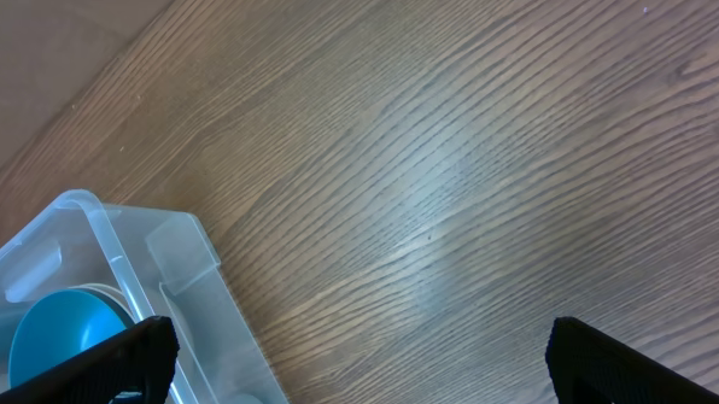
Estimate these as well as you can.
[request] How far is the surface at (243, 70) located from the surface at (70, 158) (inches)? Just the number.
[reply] 10.5
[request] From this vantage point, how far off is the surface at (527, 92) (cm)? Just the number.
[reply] 33.9
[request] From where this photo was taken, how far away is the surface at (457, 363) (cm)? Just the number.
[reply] 35.5
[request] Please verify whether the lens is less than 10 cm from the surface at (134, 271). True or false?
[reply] false
